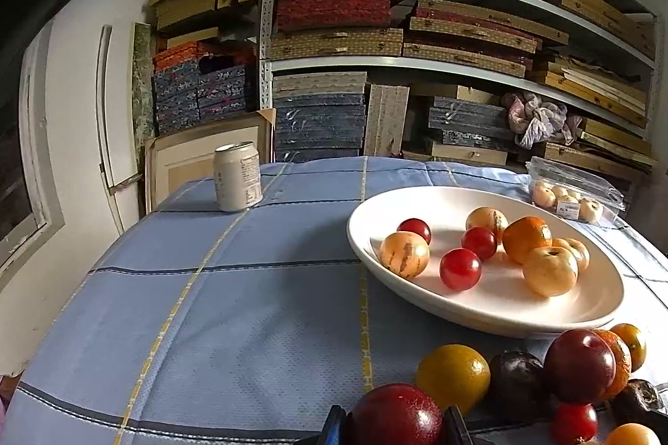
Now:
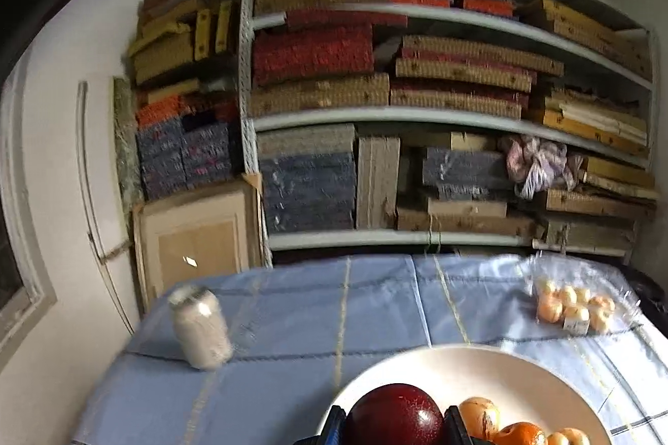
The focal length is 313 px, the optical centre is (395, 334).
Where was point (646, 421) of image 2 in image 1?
[639, 278]
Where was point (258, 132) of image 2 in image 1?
[276, 74]
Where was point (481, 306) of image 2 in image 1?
[484, 190]
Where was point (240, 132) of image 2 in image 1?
[257, 74]
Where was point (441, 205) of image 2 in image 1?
[445, 147]
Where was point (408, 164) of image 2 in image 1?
[414, 116]
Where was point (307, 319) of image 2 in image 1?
[331, 184]
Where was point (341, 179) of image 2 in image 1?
[351, 118]
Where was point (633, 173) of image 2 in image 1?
[631, 139]
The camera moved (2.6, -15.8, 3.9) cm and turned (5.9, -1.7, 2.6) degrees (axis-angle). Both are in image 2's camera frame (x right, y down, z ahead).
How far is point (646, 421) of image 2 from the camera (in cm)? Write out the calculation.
In image 1: (639, 278)
Lens distortion: too large to triangulate
Estimated depth ≈ 27.0 cm
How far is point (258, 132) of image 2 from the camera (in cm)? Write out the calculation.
In image 1: (276, 74)
Lens distortion: too large to triangulate
Estimated depth ≈ 96.3 cm
